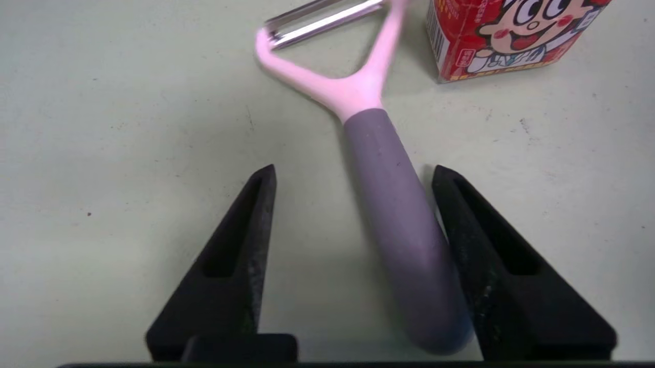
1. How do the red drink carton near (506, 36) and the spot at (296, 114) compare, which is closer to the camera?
the red drink carton near (506, 36)
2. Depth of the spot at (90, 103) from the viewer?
approx. 15.2 centimetres
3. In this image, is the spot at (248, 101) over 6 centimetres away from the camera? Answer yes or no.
yes
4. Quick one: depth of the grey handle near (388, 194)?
approx. 11.2 centimetres
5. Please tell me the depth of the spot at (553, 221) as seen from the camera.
approx. 12.1 centimetres
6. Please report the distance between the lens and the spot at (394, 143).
approx. 11.8 centimetres
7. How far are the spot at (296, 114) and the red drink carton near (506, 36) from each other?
approx. 8.1 centimetres
